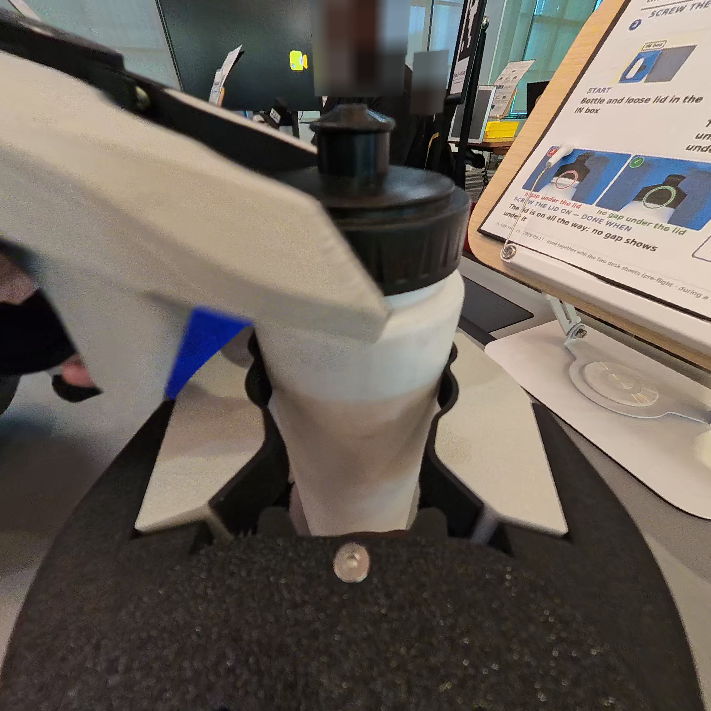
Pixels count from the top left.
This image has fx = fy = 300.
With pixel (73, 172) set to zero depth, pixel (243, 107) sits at two hundred ninety-seven centimetres.
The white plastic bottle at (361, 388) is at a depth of nine centimetres.
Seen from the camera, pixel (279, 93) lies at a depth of three hundred four centimetres.
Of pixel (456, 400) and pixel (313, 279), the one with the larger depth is pixel (456, 400).
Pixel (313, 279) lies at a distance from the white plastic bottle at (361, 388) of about five centimetres.
